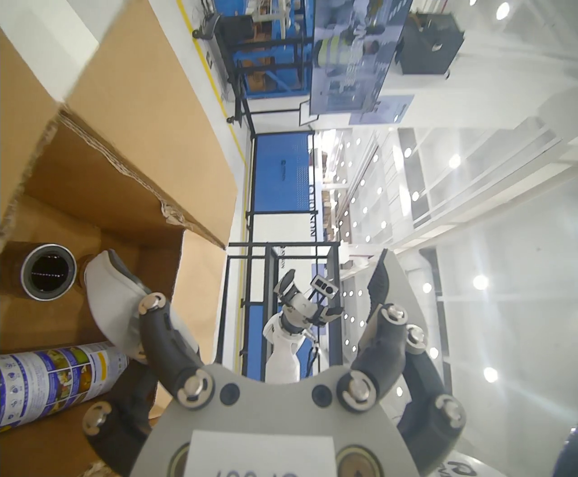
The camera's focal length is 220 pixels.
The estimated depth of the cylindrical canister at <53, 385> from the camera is 0.18 m.
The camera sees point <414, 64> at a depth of 2.59 m.
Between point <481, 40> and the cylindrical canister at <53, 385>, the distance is 5.02 m.
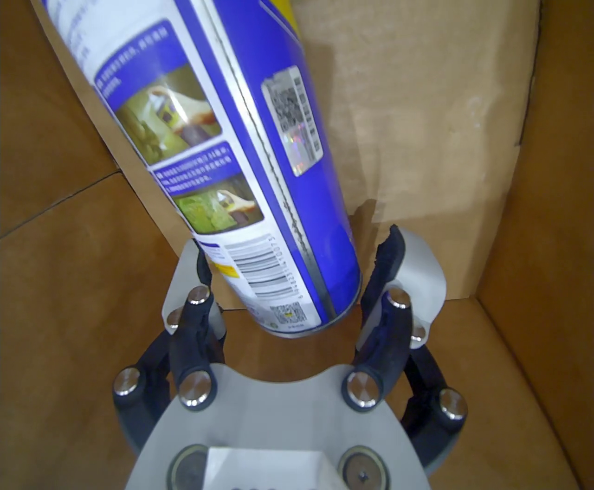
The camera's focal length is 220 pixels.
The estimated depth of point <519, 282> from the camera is 0.12 m.
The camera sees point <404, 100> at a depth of 0.10 m.
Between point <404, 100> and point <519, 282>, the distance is 0.12 m.
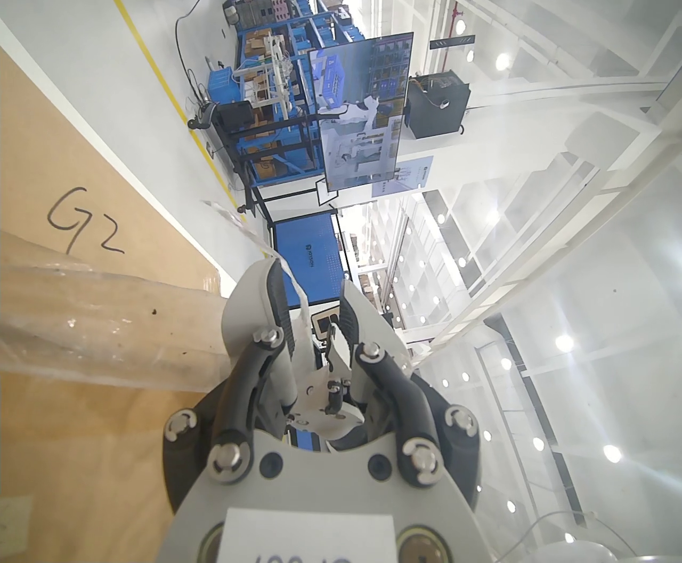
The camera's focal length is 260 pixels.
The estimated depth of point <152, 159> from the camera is 1.42 m.
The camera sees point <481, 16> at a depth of 4.73 m.
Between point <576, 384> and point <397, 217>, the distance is 5.51 m.
